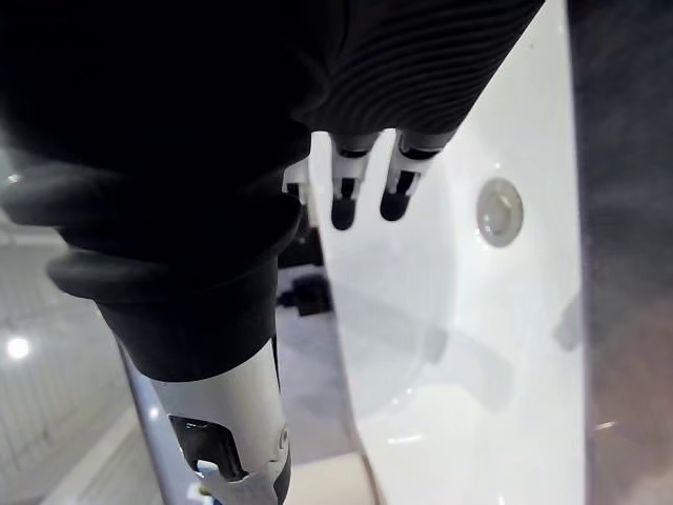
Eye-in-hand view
Which of these two is further from the camera: the surface at (493,243), the surface at (612,394)? The surface at (493,243).
Is the gap between the camera and the surface at (437,17) smaller than 2.5 centimetres? Reply YES or NO. NO.
is the surface at (650,461) closer than 9.5 centimetres to the camera
Reply YES or NO. NO.
What is the distance between the camera and the surface at (308,114)? No need to be exact. Spell it out. Seven centimetres.
